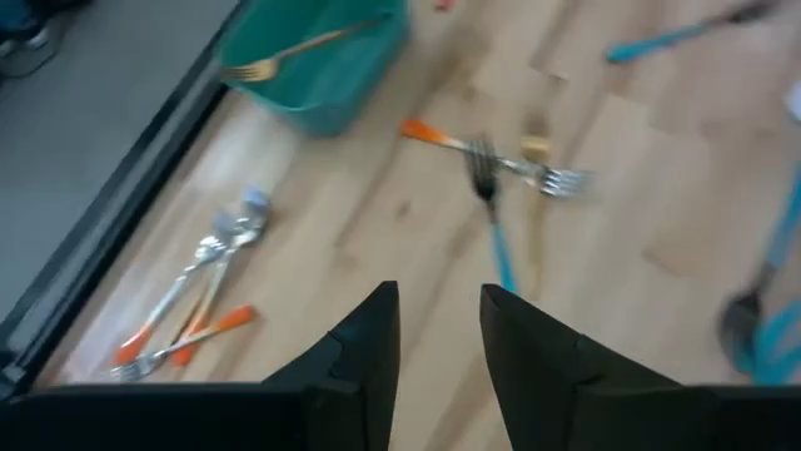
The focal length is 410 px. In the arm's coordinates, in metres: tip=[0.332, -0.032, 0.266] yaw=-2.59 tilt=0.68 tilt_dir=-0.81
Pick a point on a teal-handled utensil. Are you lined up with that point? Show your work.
Teal-handled utensil: at (630, 50)
Going straight down, the gripper lands at: (466, 344)
Error right in the image ≈ 0.180 m
Error up in the image ≈ 0.287 m
Image right, in the arm's axes = (cos(yaw), sin(yaw)) = (cos(-2.59), sin(-2.59)) = (-0.852, -0.524)
Image up, in the arm's axes = (-sin(yaw), cos(yaw)) = (0.524, -0.852)
Move = error right × image right + error up × image up = 0.180 × (-0.852, -0.524) + 0.287 × (0.524, -0.852) = (-0.003, -0.339) m
Target = tip + move = (0.332, -0.032) + (-0.003, -0.339) = (0.329, -0.371) m
Distance to move = √((-0.003)² + (-0.339)²) = 0.339 m
Lined up (within 0.02 m)? 0.339 ≥ 0.02, so no
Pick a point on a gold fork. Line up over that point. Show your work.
Gold fork: at (259, 70)
Going straight down, the gripper lands at: (466, 344)
Error right in the image ≈ -0.204 m
Error up in the image ≈ 0.278 m
Image right, in the arm's axes = (cos(yaw), sin(yaw)) = (cos(-2.59), sin(-2.59)) = (-0.852, -0.524)
Image up, in the arm's axes = (-sin(yaw), cos(yaw)) = (0.524, -0.852)
Move = error right × image right + error up × image up = -0.204 × (-0.852, -0.524) + 0.278 × (0.524, -0.852) = (0.319, -0.130) m
Target = tip + move = (0.332, -0.032) + (0.319, -0.130) = (0.651, -0.162) m
Distance to move = √(0.319² + (-0.130)²) = 0.344 m
Already lined up (within 0.02 m)? 0.344 ≥ 0.02, so no
